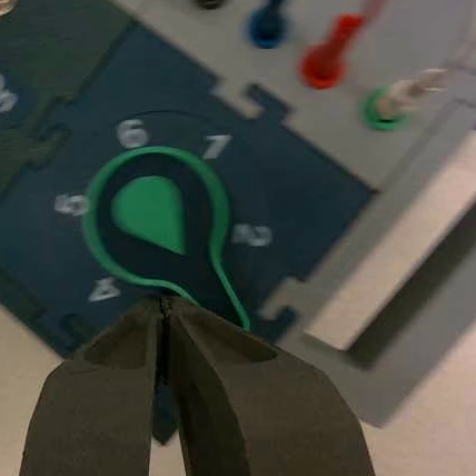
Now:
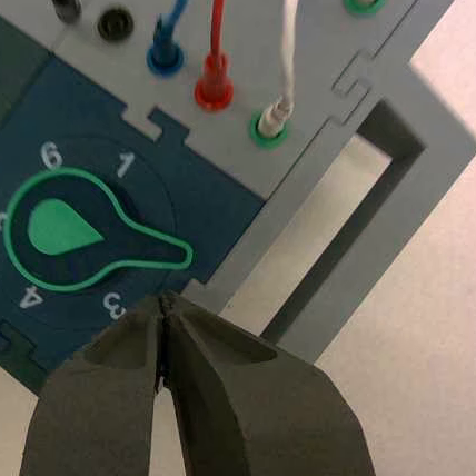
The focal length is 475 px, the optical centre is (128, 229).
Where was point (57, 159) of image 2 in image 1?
[141, 137]
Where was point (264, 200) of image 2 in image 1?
[373, 190]
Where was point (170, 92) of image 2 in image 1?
[270, 67]
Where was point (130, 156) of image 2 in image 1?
[225, 136]
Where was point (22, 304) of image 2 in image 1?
[92, 297]
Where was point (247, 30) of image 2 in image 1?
out of view
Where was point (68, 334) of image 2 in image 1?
hidden
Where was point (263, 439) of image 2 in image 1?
on the gripper
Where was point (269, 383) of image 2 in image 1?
on the gripper
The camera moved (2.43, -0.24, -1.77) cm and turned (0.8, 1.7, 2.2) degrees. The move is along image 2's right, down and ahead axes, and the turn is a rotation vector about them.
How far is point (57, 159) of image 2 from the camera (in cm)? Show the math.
Match in image 1: (141, 137)
Lens distortion: small
Without the rotation = (141, 137) rotated by (-0.8, -1.7, -2.2) degrees = (123, 144)
Disparity in x = 123 - 57 = 66 px
Pixels from centre = 123 - 128 = -5 px
Depth = (focal length * move right - pixels from centre * move ahead) / disparity = (475 * 2.43 - (-5) * (-1.77)) / 66 = (1154.25 - 8.85) / 66 = 1145.4 / 66 = 17.4 cm
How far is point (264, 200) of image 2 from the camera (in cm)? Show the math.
Match in image 1: (373, 190)
Lens distortion: small
Without the rotation = (373, 190) rotated by (-0.8, -1.7, -2.2) degrees = (354, 188)
Disparity in x = 354 - 264 = 90 px
Pixels from centre = 354 - 128 = 226 px
Depth = (focal length * move right - pixels from centre * move ahead) / disparity = (475 * 2.43 - 226 * (-1.77)) / 90 = (1154.25 - (-400.02)) / 90 = 1554.27 / 90 = 17.3 cm
